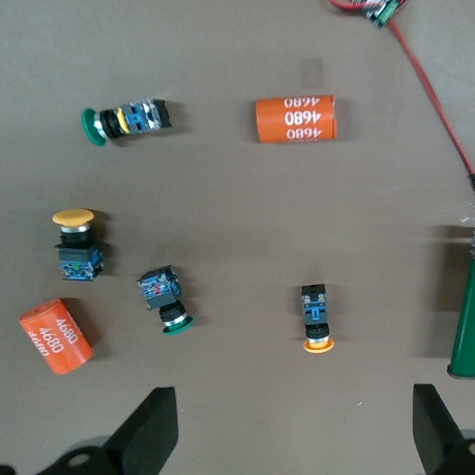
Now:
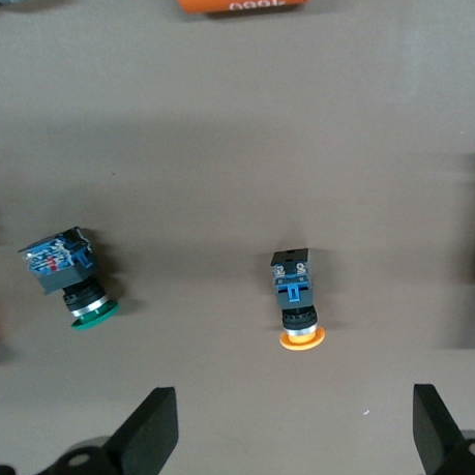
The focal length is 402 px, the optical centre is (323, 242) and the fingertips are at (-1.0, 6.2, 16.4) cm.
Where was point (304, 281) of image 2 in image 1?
[322, 306]
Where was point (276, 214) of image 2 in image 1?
[305, 261]
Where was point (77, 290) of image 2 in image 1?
[169, 308]
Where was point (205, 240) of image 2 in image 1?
[256, 277]
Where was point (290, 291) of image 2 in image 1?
[313, 312]
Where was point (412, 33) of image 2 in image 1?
[396, 154]
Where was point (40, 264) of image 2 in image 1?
[149, 290]
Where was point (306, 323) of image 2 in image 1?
[322, 334]
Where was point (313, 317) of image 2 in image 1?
[326, 330]
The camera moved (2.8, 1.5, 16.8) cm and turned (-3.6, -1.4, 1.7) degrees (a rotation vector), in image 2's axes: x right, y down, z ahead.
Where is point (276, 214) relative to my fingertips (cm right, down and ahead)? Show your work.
In image 1: (305, 261)
Lens distortion: small
With the camera's turn undone = (305, 261) rotated by (3.6, 1.4, -1.7) degrees = (315, 236)
Disparity in x = 315 - 276 = 39 px
Pixels from centre = 315 - 323 = -8 px
Depth = (focal length * move right - pixels from centre * move ahead) / disparity = (402 * 2.8 - (-8) * 16.8) / 39 = (1125.6 - (-134.4)) / 39 = 1260 / 39 = 32.3 cm
Right of the camera = (x - centre x) * depth / focal length = (276 - 323) * 32.3 / 402 = -3.8 cm
Down from the camera = (y - centre y) * depth / focal length = (214 - 242) * 32.3 / 402 = -2.2 cm
Offset = (right, down, depth) - fingertips = (-3.8, -2.2, 32.3) - (-1.0, 6.2, 16.4) = (-2.8, -8.4, 15.9) cm
Would closing now pinch that exact spot? no
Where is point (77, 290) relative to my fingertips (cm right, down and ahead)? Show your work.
In image 1: (169, 308)
Lens distortion: small
With the camera's turn undone = (169, 308) rotated by (3.6, 1.4, -1.7) degrees = (183, 286)
Disparity in x = 183 - 77 = 106 px
Pixels from centre = 183 - 323 = -140 px
Depth = (focal length * move right - pixels from centre * move ahead) / disparity = (402 * 2.8 - (-140) * 16.8) / 106 = (1125.6 - (-2352)) / 106 = 3477.6 / 106 = 32.8 cm
Right of the camera: about -20.3 cm
Down from the camera: about 3.9 cm
Offset = (right, down, depth) - fingertips = (-20.3, 3.9, 32.8) - (-1.0, 6.2, 16.4) = (-19.3, -2.3, 16.4) cm
Would closing now pinch that exact spot? no
